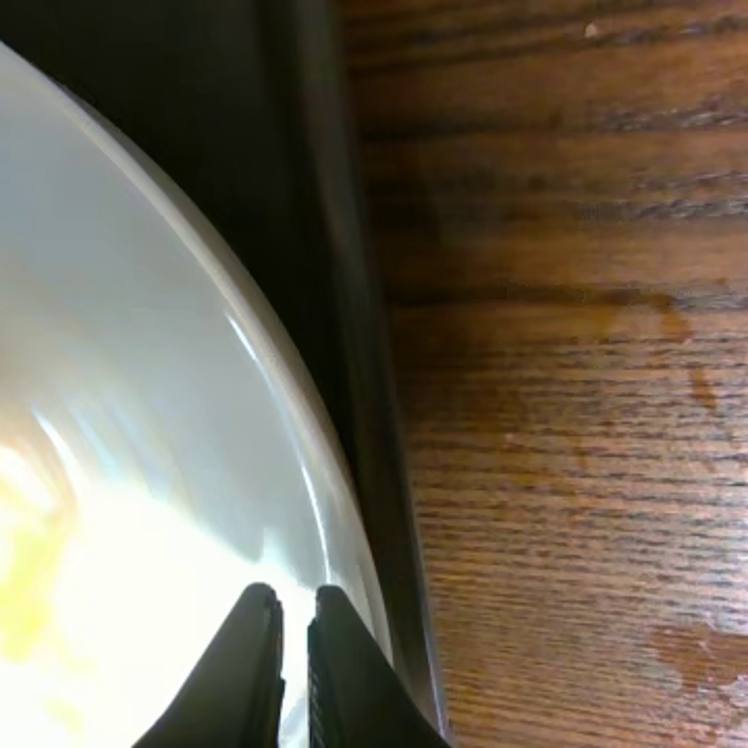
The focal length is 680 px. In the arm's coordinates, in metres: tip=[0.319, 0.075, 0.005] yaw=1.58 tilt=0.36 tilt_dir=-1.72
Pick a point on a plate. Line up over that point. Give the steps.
Plate: at (77, 439)
Where the gripper would land: (311, 580)
Gap right in the image ~ -0.042 m
Gap up in the image ~ 0.015 m
Image right, in the arm's axes = (cos(yaw), sin(yaw)) = (cos(1.58), sin(1.58)) = (-0.009, 1.000)
Image up, in the arm's axes = (-sin(yaw), cos(yaw)) = (-1.000, -0.009)
Move = gap right * image right + gap up * image up = -0.042 * (-0.009, 1.000) + 0.015 * (-1.000, -0.009) = (-0.015, -0.042) m
Target = tip + move = (0.319, 0.075) + (-0.015, -0.042) = (0.304, 0.033) m
Length of the move = sqrt((-0.015)**2 + (-0.042)**2) = 0.045 m
Lined up already (within 0.02 m)? 0.045 >= 0.02, so no
